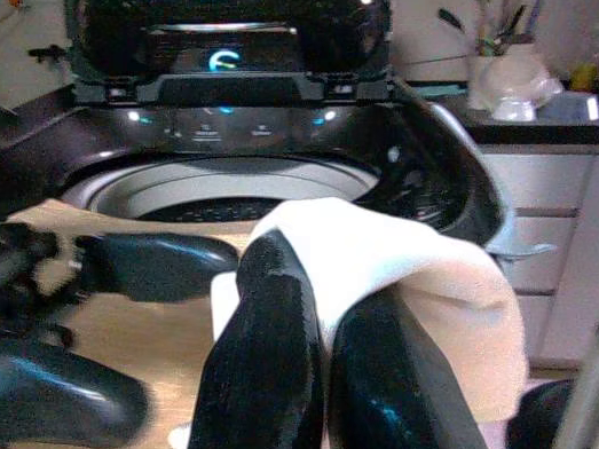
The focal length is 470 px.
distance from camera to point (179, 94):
28.9 inches.
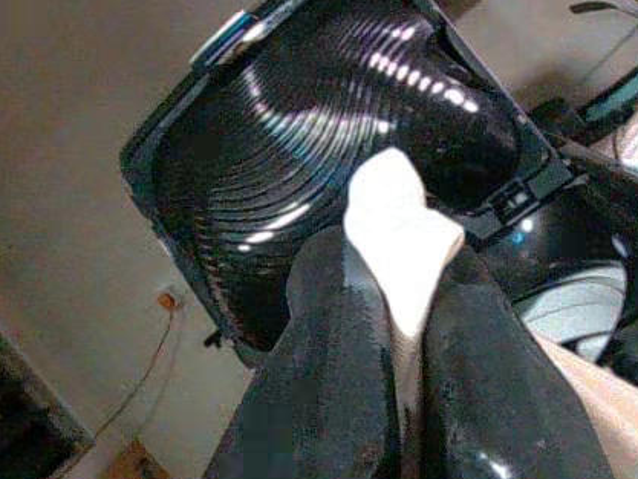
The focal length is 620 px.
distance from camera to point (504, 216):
29.0 inches.
